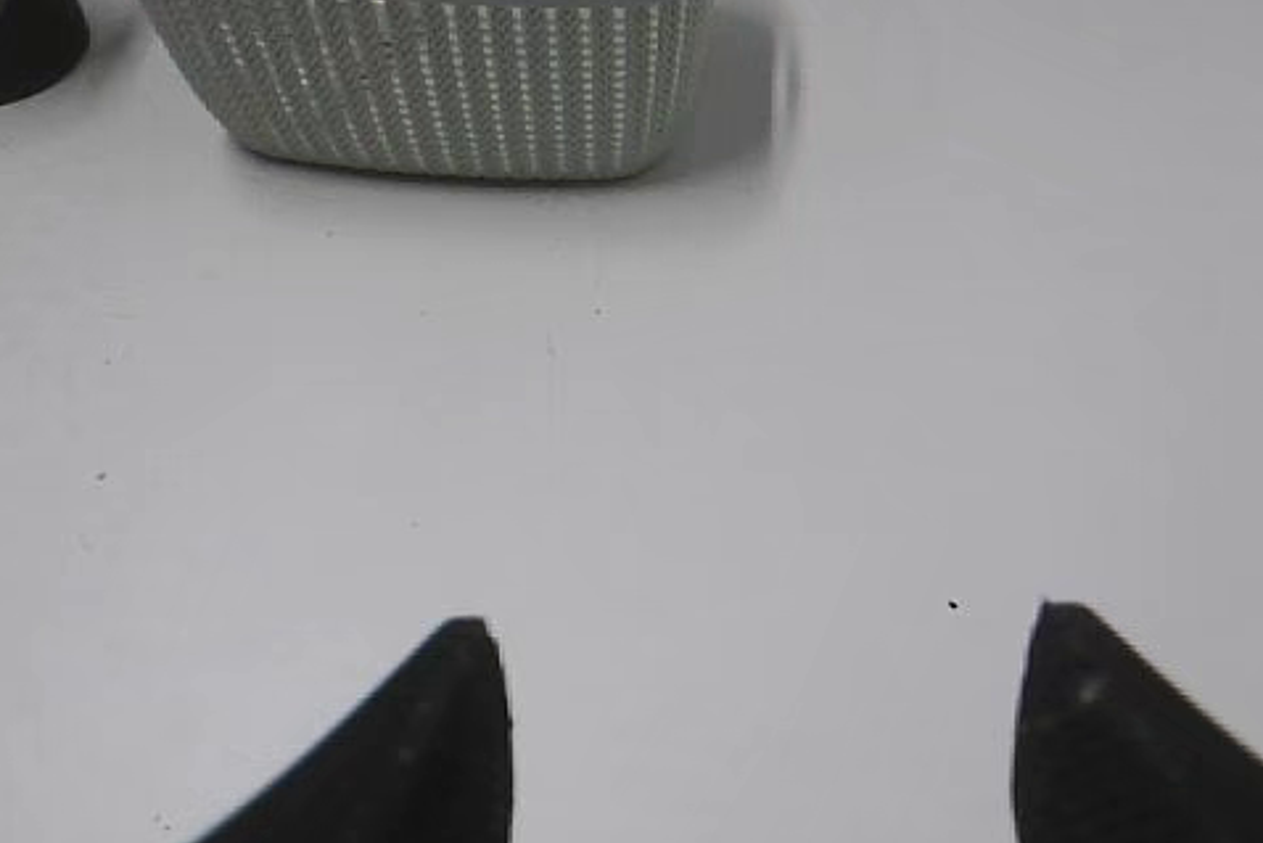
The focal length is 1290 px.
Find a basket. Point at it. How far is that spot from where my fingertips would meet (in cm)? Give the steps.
Where the fingertips would meet: pixel (772, 714), depth: about 12.1 cm
Basket: pixel (439, 43), depth: about 42.8 cm
Ahead = object depth - fingertip depth = 42.8 - 12.1 = 30.7 cm
Right of the fingertips: about -11.2 cm
Down from the fingertips: about -15.7 cm
Straight-line distance = sqrt(ahead^2 + right^2 + down^2) = sqrt(30.7^2 + (-11.2)^2 + (-15.7)^2) = 36.3 cm
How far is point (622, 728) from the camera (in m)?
0.36
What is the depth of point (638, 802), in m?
0.35
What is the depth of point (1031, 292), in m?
0.47
